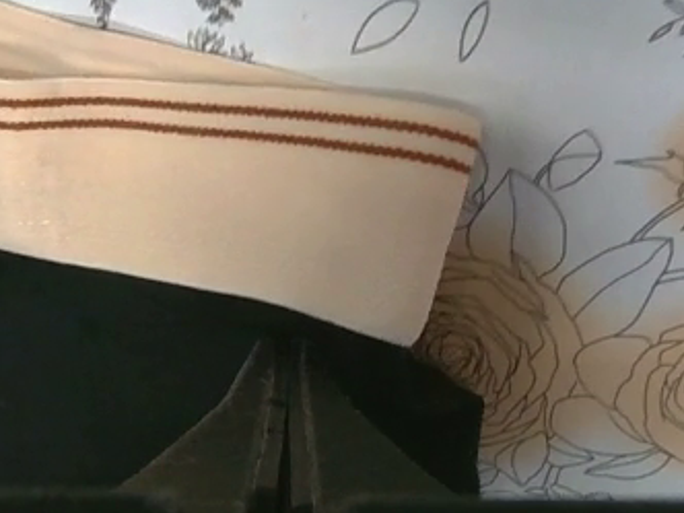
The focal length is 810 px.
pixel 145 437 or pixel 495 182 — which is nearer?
pixel 495 182

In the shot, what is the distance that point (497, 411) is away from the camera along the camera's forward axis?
0.14 m

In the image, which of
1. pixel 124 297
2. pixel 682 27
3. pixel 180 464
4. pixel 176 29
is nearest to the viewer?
pixel 180 464

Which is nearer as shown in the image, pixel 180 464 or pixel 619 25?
pixel 180 464

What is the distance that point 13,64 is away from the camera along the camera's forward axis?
0.14 meters

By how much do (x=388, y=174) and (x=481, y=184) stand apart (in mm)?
15

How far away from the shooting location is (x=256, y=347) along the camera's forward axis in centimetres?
14.7

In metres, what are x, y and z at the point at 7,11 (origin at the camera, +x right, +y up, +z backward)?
(-0.060, 0.044, -0.142)

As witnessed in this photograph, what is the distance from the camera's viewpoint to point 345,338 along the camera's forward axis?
142mm

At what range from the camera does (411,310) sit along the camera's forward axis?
0.445 feet

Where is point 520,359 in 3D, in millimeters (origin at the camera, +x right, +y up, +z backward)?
(30, -17, -139)

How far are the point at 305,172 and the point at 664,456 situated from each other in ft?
0.25

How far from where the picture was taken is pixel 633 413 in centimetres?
13.6

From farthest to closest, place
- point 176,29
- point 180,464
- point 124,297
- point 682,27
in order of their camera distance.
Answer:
point 124,297 → point 176,29 → point 682,27 → point 180,464

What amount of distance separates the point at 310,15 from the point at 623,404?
3.19 inches

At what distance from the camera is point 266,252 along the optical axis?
139 millimetres

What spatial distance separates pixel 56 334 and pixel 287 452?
0.09m

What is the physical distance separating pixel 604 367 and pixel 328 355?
0.05 meters

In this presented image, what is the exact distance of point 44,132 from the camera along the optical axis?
14.4 centimetres

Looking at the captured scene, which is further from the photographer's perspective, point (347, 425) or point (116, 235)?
point (116, 235)

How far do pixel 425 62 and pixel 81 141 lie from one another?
63 millimetres

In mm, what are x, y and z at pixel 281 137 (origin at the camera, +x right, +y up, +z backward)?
(-10, 19, -131)

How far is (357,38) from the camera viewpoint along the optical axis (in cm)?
12.5
